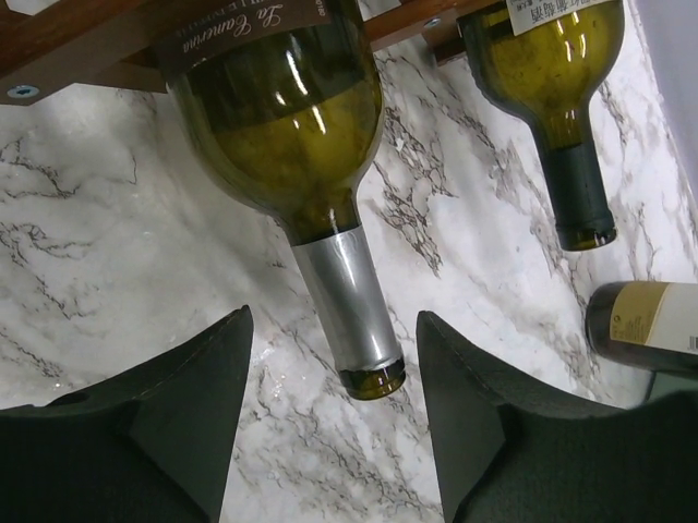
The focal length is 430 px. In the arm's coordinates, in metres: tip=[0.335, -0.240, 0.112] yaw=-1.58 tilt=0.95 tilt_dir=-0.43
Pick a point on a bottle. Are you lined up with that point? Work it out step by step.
Bottle: pixel (273, 78)
Where the gripper would land if it went straight down: (317, 316)
Gap right in the picture ≈ -0.024 m
Gap up in the picture ≈ 0.076 m
Picture right, in the arm's axes = (cos(yaw), sin(yaw)) = (cos(-1.58), sin(-1.58)) = (-0.009, -1.000)
Picture up, in the arm's axes = (-sin(yaw), cos(yaw)) = (1.000, -0.009)
Move = gap right × picture right + gap up × picture up = -0.024 × (-0.009, -1.000) + 0.076 × (1.000, -0.009) = (0.076, 0.023) m
New position = tip + move = (0.335, -0.240) + (0.076, 0.023) = (0.411, -0.217) m
Length of the move = √(0.076² + 0.023²) = 0.079 m
Lined up (within 0.02 m)? 0.079 ≥ 0.02, so no
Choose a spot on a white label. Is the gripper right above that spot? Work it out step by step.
White label: pixel (674, 329)
Where the gripper would land if it went straight down: (317, 316)
Gap right in the picture ≈ 0.293 m
Gap up in the picture ≈ -0.035 m
Picture right, in the arm's axes = (cos(yaw), sin(yaw)) = (cos(-1.58), sin(-1.58)) = (-0.009, -1.000)
Picture up, in the arm's axes = (-sin(yaw), cos(yaw)) = (1.000, -0.009)
Move = gap right × picture right + gap up × picture up = 0.293 × (-0.009, -1.000) + (-0.035) × (1.000, -0.009) = (-0.038, -0.293) m
New position = tip + move = (0.335, -0.240) + (-0.038, -0.293) = (0.297, -0.533) m
Length of the move = √((-0.038)² + (-0.293)²) = 0.295 m
Lined up (within 0.02 m)? 0.295 ≥ 0.02, so no
